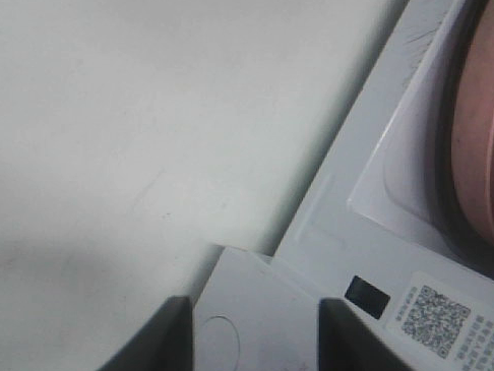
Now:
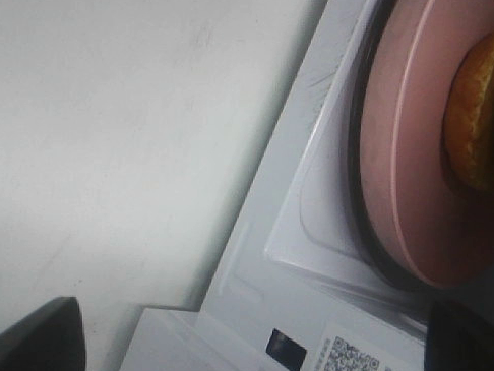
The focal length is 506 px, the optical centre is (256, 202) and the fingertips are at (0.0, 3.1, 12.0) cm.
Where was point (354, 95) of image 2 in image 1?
[454, 53]
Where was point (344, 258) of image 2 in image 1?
[418, 221]
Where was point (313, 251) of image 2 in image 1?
[391, 209]
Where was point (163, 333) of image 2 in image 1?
[244, 271]
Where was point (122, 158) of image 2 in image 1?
[217, 98]
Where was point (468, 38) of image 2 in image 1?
out of view
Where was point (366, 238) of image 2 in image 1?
[443, 202]
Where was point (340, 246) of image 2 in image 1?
[415, 208]
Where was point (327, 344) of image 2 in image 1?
[413, 291]
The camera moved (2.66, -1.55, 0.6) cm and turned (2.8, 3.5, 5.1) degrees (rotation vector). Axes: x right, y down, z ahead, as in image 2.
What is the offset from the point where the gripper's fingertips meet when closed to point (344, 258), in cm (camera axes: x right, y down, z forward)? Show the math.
Same point in image 1: (418, 221)
Lens distortion: small
Corrected for the turn = (418, 221) rotated by (-2.8, -3.5, -5.1) degrees = (387, 232)
Disparity in x = 387 - 344 = 43 px
Pixels from centre = 387 - 256 = 131 px
Depth = (focal length * move right - pixels from centre * move ahead) / disparity = (506 * 2.66 - 131 * 0.6) / 43 = (1345.96 - 78.6) / 43 = 1267.36 / 43 = 29.5 cm
Right of the camera = (x - centre x) * depth / focal length = (344 - 256) * 29.5 / 506 = 5.1 cm
Down from the camera = (y - centre y) * depth / focal length = (258 - 202) * 29.5 / 506 = 3.3 cm
From the fingertips = (right, down, depth) - fingertips = (5.1, 3.3, 29.5) - (0.0, 3.1, 12.0) = (5.1, 0.2, 17.5) cm
Between the fingers? no
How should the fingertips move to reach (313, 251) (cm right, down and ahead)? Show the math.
Same point in image 1: (391, 209)
Lens distortion: small
Corrected for the turn = (391, 209) rotated by (-2.8, -3.5, -5.1) degrees = (360, 223)
Disparity in x = 360 - 313 = 47 px
Pixels from centre = 360 - 256 = 104 px
Depth = (focal length * move right - pixels from centre * move ahead) / disparity = (506 * 2.66 - 104 * 0.6) / 47 = (1345.96 - 62.4) / 47 = 1283.56 / 47 = 27.3 cm
Right of the camera = (x - centre x) * depth / focal length = (313 - 256) * 27.3 / 506 = 3.1 cm
Down from the camera = (y - centre y) * depth / focal length = (251 - 202) * 27.3 / 506 = 2.6 cm
From the fingertips = (right, down, depth) - fingertips = (3.1, 2.6, 27.3) - (0.0, 3.1, 12.0) = (3.1, -0.5, 15.3) cm
Between the fingers? no
